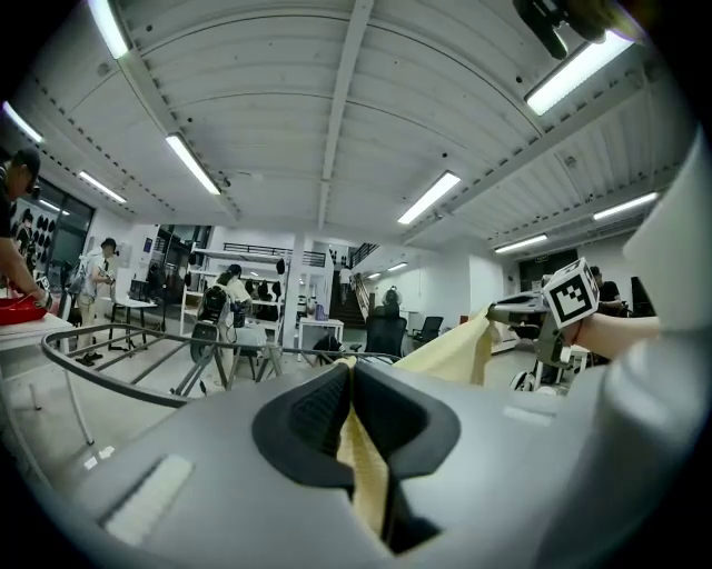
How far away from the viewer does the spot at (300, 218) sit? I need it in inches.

Roughly 139.1 inches from the viewpoint.

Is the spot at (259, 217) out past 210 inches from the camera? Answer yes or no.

no

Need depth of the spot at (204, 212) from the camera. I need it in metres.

The camera is 3.044 metres from the spot at (204, 212).

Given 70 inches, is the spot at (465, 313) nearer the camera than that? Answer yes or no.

no

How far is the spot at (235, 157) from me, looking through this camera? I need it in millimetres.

It's roughly 1710 millimetres from the lens.

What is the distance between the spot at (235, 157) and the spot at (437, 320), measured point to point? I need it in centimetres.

I'd say 469.5 centimetres.

